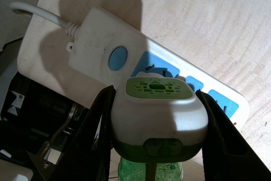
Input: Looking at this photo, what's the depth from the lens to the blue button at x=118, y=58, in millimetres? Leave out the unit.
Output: 162
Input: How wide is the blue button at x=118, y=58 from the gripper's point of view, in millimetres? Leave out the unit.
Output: 14
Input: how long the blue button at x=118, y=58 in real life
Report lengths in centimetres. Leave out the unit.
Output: 2
